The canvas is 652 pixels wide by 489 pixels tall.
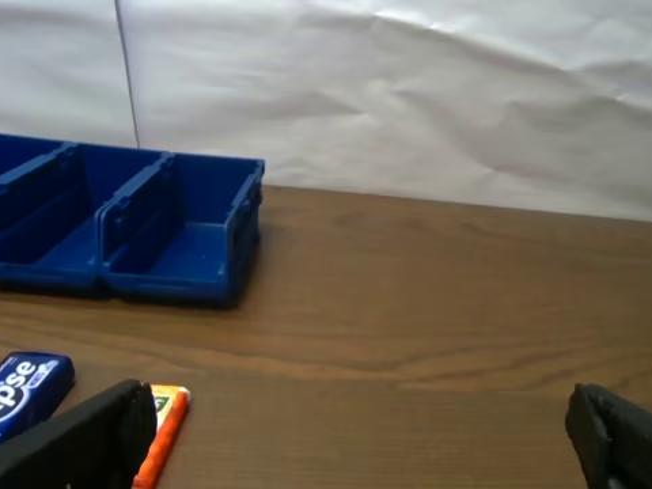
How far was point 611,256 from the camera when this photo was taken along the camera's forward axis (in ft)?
1.487

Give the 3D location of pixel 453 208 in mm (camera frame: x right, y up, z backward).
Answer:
(156, 44, -531)

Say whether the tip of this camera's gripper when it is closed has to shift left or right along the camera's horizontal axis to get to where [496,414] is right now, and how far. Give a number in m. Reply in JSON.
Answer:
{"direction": "right", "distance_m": 0.102}

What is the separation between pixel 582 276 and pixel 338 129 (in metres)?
0.316

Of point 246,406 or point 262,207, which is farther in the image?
point 262,207

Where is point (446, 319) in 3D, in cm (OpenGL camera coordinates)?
(10.0, -6.2, -35.9)

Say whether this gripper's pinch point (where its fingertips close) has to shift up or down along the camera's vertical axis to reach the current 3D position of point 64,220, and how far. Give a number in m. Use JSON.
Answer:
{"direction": "up", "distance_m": 0.052}

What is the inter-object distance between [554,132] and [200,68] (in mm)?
417

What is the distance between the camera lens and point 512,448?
0.259 metres

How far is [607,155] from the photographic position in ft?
1.608

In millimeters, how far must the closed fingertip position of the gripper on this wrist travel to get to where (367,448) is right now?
186

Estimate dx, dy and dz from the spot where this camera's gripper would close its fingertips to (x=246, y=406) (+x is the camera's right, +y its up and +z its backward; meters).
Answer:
(-0.059, -0.072, -0.187)

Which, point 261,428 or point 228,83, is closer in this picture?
point 261,428

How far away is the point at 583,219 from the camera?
524mm

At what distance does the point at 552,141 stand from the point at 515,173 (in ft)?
0.175

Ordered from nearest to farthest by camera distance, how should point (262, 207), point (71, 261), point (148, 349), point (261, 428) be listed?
point (261, 428) → point (148, 349) → point (71, 261) → point (262, 207)

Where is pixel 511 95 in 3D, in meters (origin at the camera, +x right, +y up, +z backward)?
(0.207, 0.166, -0.477)

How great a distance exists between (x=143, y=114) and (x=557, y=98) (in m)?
0.490

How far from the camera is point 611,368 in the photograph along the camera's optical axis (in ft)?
1.038

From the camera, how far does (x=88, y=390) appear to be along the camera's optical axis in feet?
0.958

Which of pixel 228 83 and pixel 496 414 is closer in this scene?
pixel 496 414

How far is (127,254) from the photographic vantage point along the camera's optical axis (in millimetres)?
361

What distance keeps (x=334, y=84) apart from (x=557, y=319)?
1.138 feet

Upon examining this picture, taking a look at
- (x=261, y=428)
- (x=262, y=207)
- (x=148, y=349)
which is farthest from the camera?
(x=262, y=207)

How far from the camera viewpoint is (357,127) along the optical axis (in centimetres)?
53.0

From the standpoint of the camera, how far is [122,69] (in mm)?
547

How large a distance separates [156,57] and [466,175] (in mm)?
389
